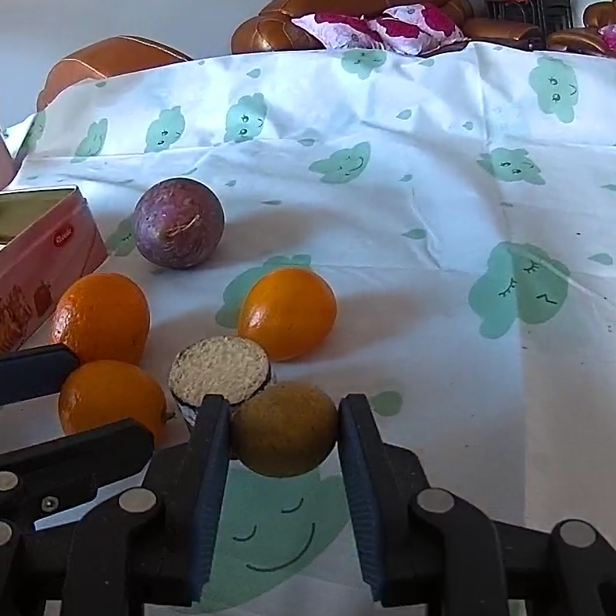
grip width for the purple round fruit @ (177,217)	47 mm
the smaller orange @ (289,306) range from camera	180 mm
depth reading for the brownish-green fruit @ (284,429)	110 mm
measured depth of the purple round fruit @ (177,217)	236 mm
